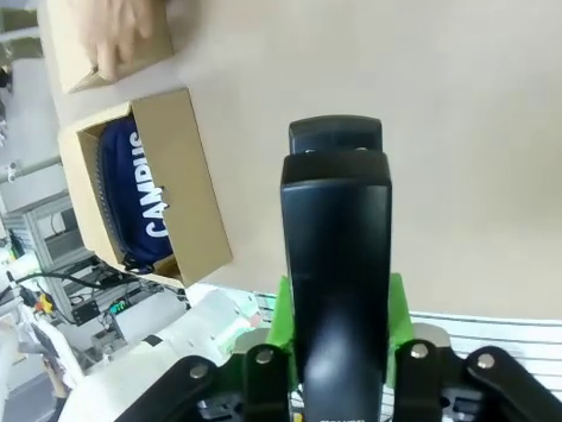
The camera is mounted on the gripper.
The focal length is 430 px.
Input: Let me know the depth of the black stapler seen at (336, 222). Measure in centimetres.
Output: 10.3 centimetres
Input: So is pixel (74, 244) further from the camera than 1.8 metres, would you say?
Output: Yes
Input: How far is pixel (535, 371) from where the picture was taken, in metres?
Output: 0.498 metres
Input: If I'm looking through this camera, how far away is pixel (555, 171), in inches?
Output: 11.2 inches
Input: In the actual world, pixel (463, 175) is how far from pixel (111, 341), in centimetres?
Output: 233.2 centimetres
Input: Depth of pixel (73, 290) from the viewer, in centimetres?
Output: 205.5 centimetres
